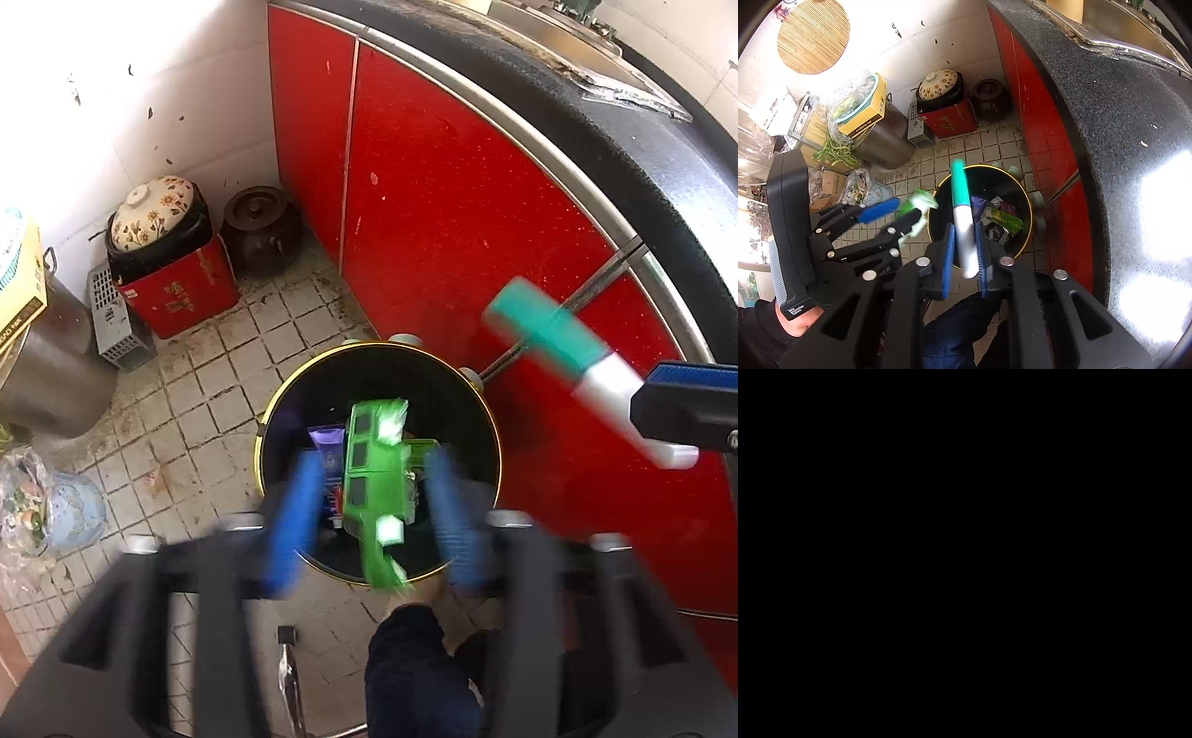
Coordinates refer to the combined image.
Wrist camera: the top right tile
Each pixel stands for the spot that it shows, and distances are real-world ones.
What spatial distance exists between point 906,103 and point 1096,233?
120.0cm

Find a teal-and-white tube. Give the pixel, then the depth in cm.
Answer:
(962, 210), 13.4 cm

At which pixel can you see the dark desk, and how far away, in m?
[1107,128], 0.094 m

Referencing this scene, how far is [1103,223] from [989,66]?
0.99 m

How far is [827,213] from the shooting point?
0.491 ft

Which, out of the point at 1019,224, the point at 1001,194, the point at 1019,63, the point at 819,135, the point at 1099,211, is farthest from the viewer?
the point at 819,135

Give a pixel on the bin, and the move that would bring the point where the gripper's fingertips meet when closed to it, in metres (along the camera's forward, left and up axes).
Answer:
(1026, 199), offset (0.223, -0.126, 0.010)

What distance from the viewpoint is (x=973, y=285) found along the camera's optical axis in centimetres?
79.9

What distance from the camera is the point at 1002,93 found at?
2.614ft

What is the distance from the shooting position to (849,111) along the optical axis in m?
0.63

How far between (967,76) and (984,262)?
1.04 m

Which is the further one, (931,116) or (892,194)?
(892,194)

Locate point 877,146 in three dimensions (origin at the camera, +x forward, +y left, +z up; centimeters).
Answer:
(86.0, 49.0, 22.1)

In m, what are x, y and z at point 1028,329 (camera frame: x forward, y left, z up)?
(0.040, -0.020, -0.046)

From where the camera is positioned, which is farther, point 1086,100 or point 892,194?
point 892,194

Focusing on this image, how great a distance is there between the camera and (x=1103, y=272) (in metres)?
0.08

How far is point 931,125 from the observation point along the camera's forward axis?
92.1cm

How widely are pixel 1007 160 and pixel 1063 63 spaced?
808 millimetres

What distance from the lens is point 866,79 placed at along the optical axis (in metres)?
0.63

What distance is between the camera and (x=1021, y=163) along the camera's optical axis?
88.5cm
